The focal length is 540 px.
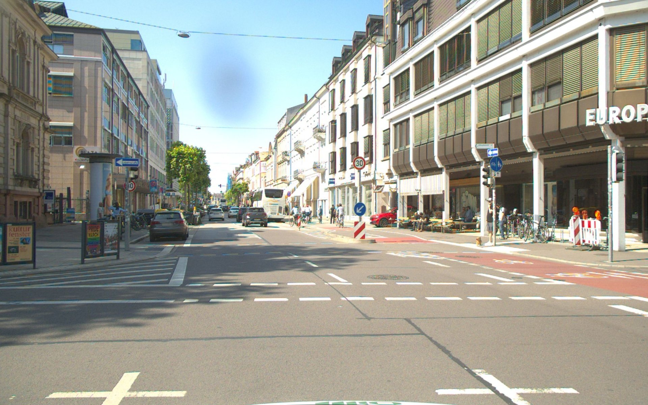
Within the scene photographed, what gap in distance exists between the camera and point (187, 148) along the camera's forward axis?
174 feet

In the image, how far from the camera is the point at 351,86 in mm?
52421

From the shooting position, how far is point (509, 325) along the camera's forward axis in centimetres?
678

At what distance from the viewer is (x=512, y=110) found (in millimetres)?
24746

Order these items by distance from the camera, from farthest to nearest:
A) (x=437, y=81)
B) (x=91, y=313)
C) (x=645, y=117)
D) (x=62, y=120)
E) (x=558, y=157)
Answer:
(x=62, y=120)
(x=437, y=81)
(x=558, y=157)
(x=645, y=117)
(x=91, y=313)

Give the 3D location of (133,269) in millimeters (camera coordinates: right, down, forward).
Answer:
(-4792, 1644, 13334)

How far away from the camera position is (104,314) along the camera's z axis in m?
7.41

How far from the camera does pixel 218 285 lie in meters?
10.3

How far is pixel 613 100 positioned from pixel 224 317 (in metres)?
16.5

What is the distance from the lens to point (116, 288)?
997 centimetres

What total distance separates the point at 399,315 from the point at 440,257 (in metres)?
9.66

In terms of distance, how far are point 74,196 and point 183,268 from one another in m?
41.8

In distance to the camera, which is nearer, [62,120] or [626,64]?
[626,64]

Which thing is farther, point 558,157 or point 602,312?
point 558,157

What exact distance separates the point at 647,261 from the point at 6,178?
28771mm

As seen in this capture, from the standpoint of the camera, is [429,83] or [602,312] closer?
[602,312]

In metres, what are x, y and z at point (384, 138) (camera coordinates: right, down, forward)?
(4.36, -4.55, 43.04)

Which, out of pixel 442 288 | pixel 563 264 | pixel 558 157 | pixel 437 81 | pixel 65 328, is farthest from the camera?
pixel 437 81

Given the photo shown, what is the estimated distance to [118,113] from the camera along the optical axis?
199 feet

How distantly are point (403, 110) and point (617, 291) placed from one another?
28.5 m

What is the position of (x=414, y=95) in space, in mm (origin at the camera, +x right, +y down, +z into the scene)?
(5686, -6583, 36385)

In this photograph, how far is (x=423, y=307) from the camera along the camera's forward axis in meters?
7.91

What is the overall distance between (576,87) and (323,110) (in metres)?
46.3
